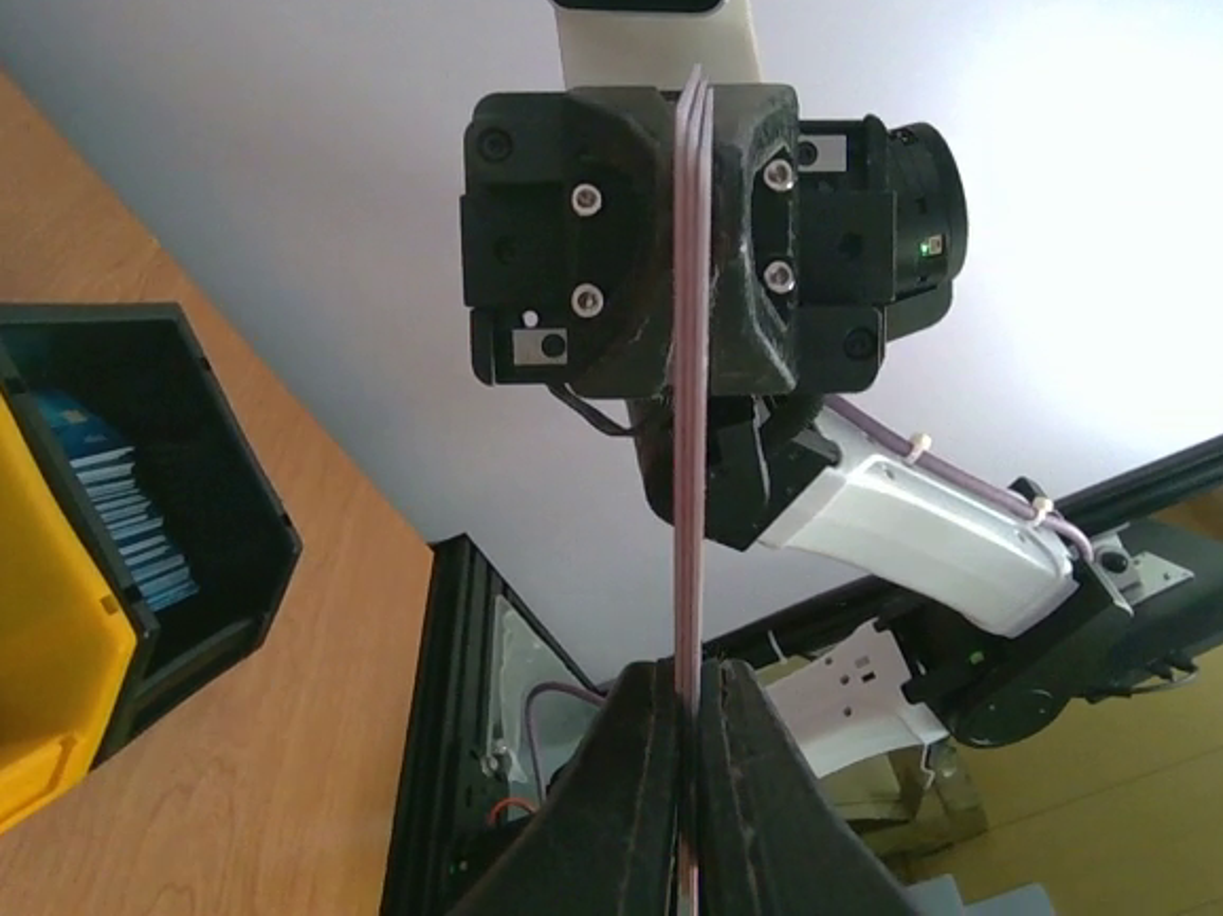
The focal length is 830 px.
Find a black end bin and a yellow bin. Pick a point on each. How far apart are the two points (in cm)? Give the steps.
Black end bin: at (134, 364), depth ≈ 40.7 cm
Yellow bin: at (68, 642), depth ≈ 30.0 cm
Offset in the image plane ≈ 11.7 cm
Depth offset = 40.7 - 30.0 = 10.7 cm
Distance = √(offset in the image plane² + depth offset²) = √(11.7² + 10.7²) = 15.9 cm
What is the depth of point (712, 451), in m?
0.286
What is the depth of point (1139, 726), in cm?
258.0
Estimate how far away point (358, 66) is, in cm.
55.4
